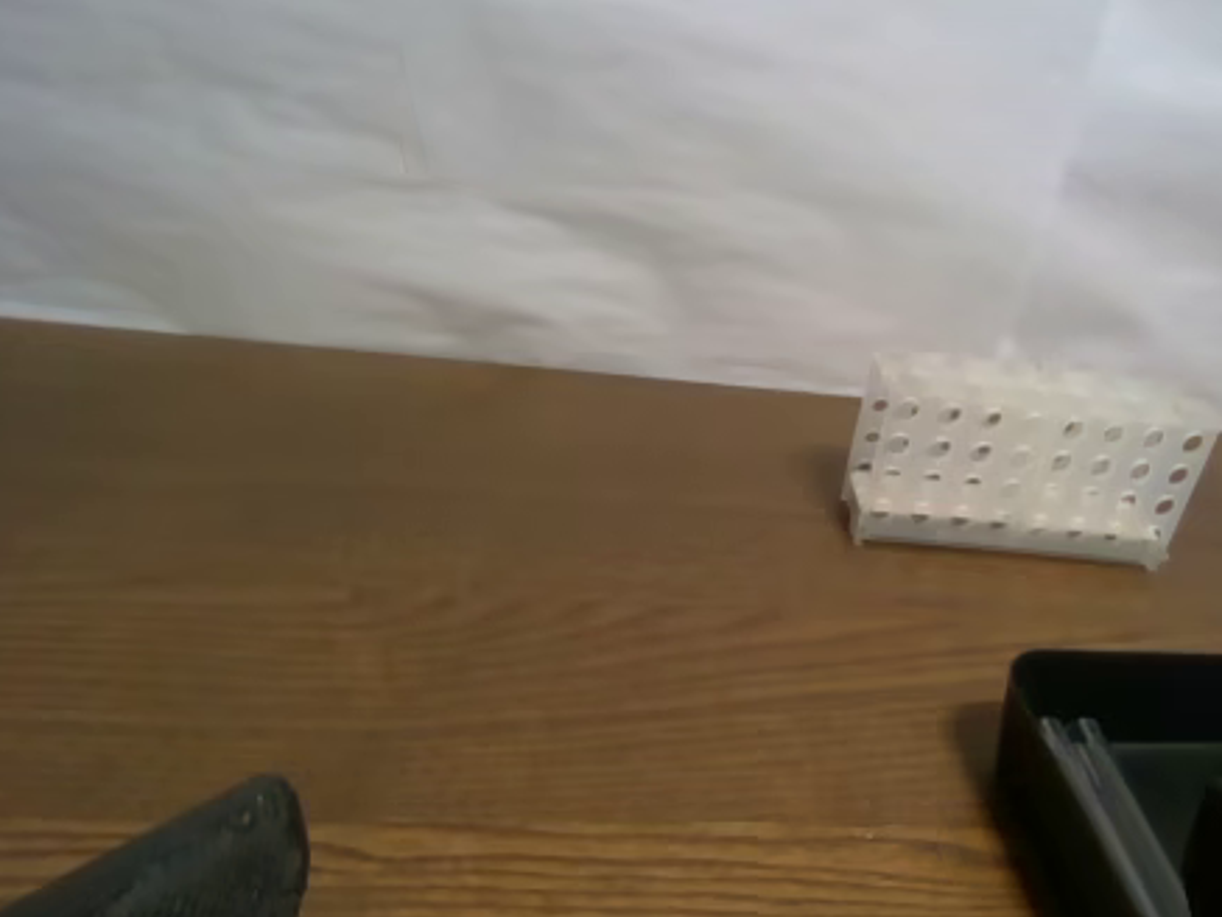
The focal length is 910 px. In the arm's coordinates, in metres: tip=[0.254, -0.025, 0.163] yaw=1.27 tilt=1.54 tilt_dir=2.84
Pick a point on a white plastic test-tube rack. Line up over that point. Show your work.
White plastic test-tube rack: at (1016, 457)
Spot straight below the gripper: below the image
Gap right in the image: about 0.145 m
Gap up in the image: about 0.380 m
Image right, in the arm's axes = (cos(yaw), sin(yaw)) = (cos(1.27), sin(1.27)) = (0.296, 0.955)
Image up, in the arm's axes = (-sin(yaw), cos(yaw)) = (-0.955, 0.296)
Move = gap right * image right + gap up * image up = 0.145 * (0.296, 0.955) + 0.380 * (-0.955, 0.296) = (-0.320, 0.251) m
Goal = tip + move = (0.254, -0.025) + (-0.320, 0.251) = (-0.066, 0.226) m
Length of the move = sqrt((-0.320)^2 + 0.251^2) = 0.407 m
Lined up before moving (within 0.02 m)? 0.407 >= 0.02, so no
